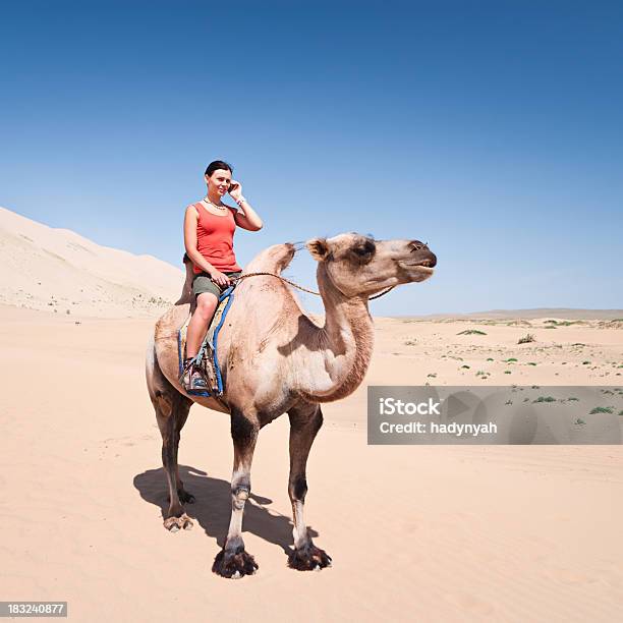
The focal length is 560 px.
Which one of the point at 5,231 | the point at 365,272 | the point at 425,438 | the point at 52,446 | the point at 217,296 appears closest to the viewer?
the point at 365,272

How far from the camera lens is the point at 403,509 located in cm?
704

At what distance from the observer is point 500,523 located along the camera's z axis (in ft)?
22.0

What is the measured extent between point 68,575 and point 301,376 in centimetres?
264

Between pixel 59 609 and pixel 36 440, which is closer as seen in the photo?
pixel 59 609

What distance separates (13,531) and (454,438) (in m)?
8.88

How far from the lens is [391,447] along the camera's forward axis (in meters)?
10.6

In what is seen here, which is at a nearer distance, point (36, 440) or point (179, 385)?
point (179, 385)

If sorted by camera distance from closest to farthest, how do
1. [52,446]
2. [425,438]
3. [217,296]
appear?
[217,296]
[52,446]
[425,438]

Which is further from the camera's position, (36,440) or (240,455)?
(36,440)

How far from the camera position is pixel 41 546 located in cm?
529

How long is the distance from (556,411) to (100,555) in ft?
38.3

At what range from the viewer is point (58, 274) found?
193 feet

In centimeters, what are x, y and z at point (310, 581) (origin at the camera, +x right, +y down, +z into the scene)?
(0, 238, 491)

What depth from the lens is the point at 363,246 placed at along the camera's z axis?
4238mm

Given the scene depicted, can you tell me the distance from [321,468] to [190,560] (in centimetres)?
378

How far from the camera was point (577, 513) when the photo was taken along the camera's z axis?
708cm

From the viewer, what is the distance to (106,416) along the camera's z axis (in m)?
11.4

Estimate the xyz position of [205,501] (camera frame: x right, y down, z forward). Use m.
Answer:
(-1.35, 2.41, 7.08)

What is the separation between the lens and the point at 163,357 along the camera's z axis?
18.9 feet

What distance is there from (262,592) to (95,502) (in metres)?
2.90

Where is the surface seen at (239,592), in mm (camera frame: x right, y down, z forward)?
(-597, 2339, 4629)

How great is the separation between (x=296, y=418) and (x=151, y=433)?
20.3 ft
